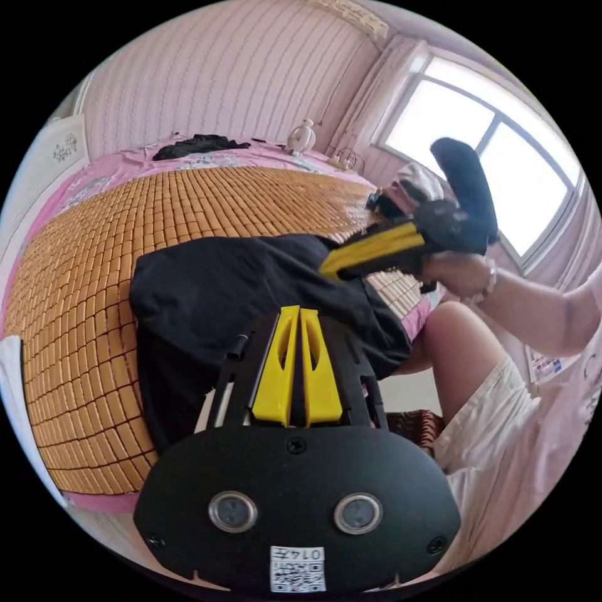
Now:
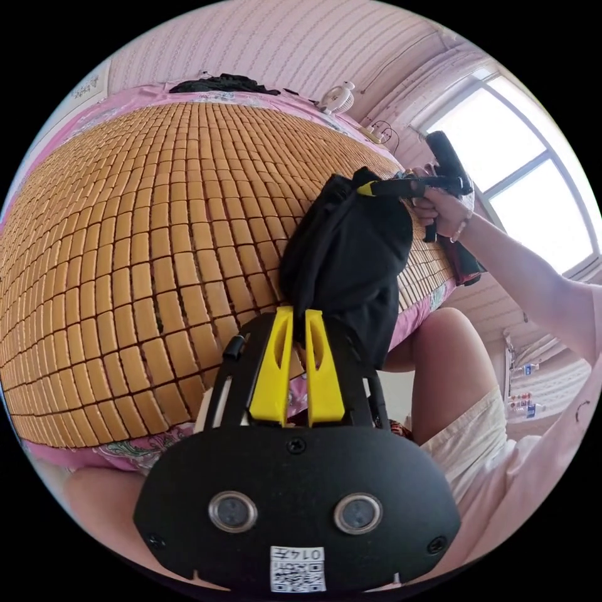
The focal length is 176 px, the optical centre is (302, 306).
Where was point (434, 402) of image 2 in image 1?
[454, 384]
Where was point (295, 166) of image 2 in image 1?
[287, 220]
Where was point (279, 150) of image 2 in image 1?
[271, 208]
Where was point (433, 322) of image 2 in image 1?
[435, 319]
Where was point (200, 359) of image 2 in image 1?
hidden
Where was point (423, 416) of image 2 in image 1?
[447, 399]
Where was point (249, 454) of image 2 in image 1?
on the gripper
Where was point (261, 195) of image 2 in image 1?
hidden
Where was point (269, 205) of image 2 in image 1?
hidden
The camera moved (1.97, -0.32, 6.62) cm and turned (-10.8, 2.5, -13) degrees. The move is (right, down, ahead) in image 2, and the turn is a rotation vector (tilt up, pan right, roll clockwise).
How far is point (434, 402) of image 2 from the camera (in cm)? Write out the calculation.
Same point in image 1: (454, 384)
Lens distortion: too large to triangulate
Depth by eye: about 24.3 cm
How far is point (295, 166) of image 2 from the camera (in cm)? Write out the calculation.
Same point in image 1: (287, 220)
Lens distortion: too large to triangulate
Depth by eye: about 30.5 cm
